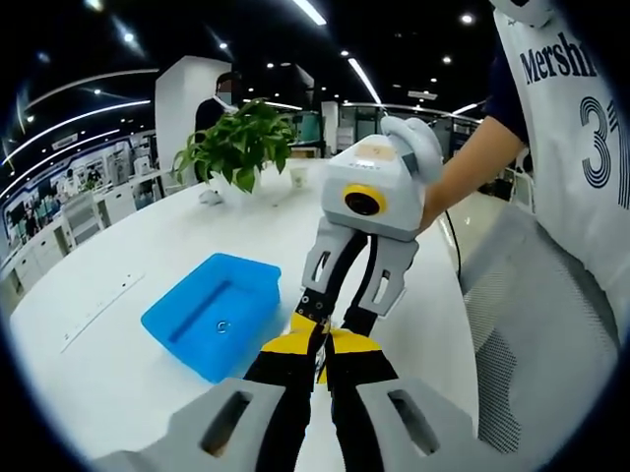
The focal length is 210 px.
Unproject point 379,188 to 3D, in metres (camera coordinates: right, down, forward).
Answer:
(0.035, -0.028, 0.114)

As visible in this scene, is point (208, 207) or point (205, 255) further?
point (208, 207)

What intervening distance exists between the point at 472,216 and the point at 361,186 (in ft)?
11.140

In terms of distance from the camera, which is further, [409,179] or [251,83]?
[251,83]

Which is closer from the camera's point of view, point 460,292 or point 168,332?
point 168,332

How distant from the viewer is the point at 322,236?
0.176m

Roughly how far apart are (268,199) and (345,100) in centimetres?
566.2

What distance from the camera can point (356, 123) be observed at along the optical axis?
5.151 metres

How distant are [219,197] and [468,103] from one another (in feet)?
20.659

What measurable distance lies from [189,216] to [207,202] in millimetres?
126

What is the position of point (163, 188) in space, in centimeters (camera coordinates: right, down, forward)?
(-238.1, -76.2, 249.2)

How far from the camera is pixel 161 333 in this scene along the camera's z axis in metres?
0.187

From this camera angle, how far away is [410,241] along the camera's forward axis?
151 millimetres

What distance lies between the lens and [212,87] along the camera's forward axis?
2.407 m

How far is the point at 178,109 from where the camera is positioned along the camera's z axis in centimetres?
222.3

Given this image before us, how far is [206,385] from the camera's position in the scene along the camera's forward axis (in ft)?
0.508

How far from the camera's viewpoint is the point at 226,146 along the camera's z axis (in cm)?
49.0
